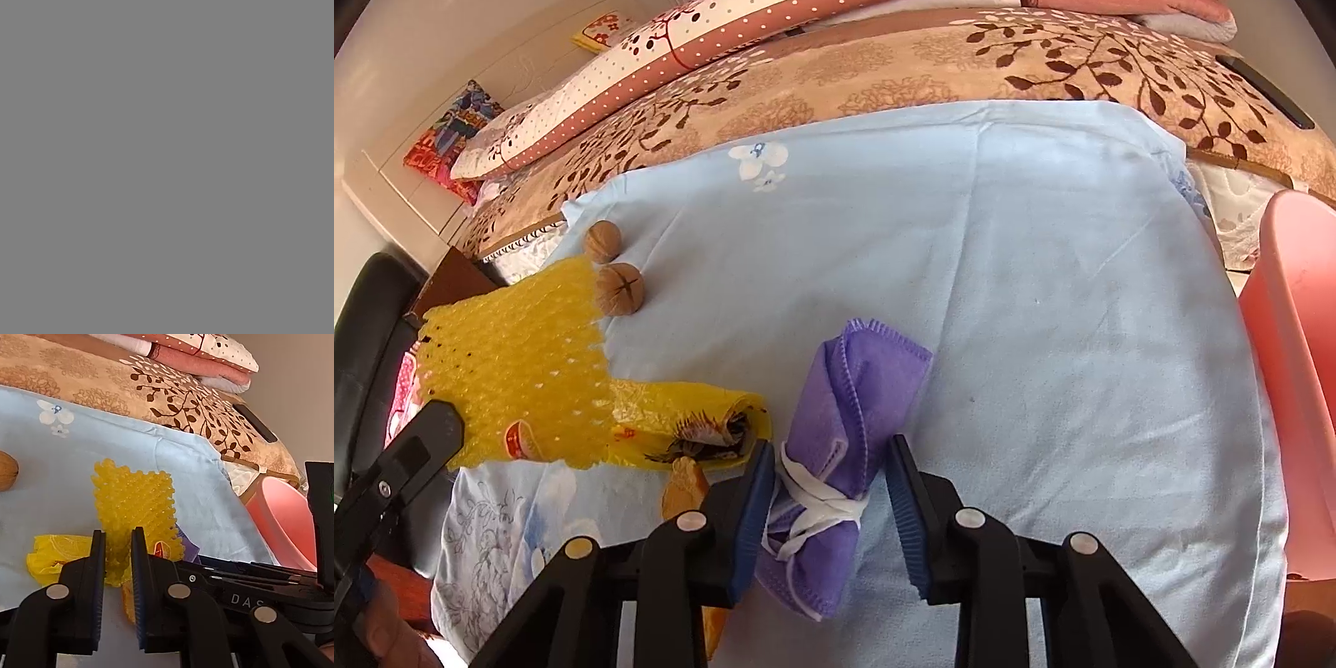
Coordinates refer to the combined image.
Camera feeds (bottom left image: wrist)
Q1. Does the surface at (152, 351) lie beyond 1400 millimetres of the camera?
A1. nope

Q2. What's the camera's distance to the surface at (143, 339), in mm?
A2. 596

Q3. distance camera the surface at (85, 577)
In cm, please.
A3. 8.8

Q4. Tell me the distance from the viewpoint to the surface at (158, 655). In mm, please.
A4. 192

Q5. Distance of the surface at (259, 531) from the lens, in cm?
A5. 37.7

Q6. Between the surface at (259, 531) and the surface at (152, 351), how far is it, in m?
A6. 0.513

